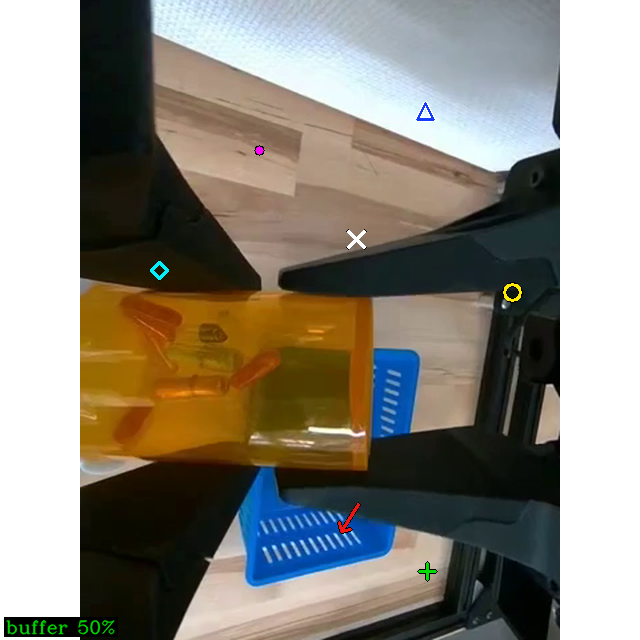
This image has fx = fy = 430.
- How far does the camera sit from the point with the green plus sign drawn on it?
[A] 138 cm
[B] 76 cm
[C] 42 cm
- [C] 42 cm
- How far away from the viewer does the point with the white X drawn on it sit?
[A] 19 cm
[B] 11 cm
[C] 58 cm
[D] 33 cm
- [D] 33 cm
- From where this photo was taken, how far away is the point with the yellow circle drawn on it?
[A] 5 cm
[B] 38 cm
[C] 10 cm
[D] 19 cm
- [B] 38 cm
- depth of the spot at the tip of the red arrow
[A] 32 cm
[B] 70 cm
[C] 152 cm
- [A] 32 cm
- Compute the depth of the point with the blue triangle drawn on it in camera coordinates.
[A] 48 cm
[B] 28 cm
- [B] 28 cm
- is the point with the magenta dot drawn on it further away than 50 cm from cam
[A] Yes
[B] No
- [B] No
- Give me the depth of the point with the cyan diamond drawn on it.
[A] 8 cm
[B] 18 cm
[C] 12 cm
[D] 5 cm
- [A] 8 cm
